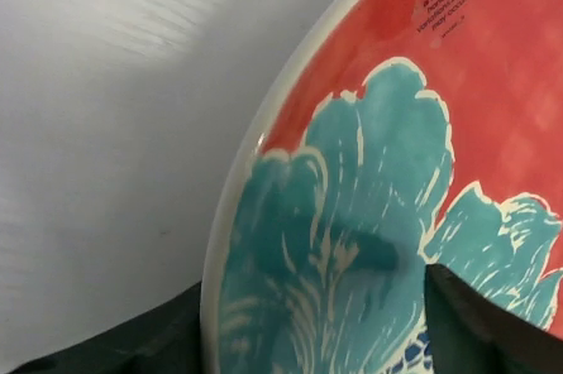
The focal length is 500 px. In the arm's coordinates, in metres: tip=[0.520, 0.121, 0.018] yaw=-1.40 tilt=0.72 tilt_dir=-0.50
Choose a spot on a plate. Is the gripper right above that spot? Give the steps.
Plate: at (478, 116)
Going straight down, the gripper lands at: (331, 273)
Gap right in the picture ≈ 0.050 m
Gap up in the picture ≈ 0.043 m
Picture right, in the arm's axes = (cos(yaw), sin(yaw)) = (cos(-1.40), sin(-1.40)) = (0.170, -0.985)
Picture up, in the arm's axes = (-sin(yaw), cos(yaw)) = (0.985, 0.170)
Move = gap right × picture right + gap up × picture up = 0.050 × (0.170, -0.985) + 0.043 × (0.985, 0.170) = (0.051, -0.042) m
Goal = tip + move = (0.520, 0.121) + (0.051, -0.042) = (0.571, 0.079) m
Length of the move = √(0.051² + (-0.042)²) = 0.066 m
Lined up (within 0.02 m)? 0.066 ≥ 0.02, so no
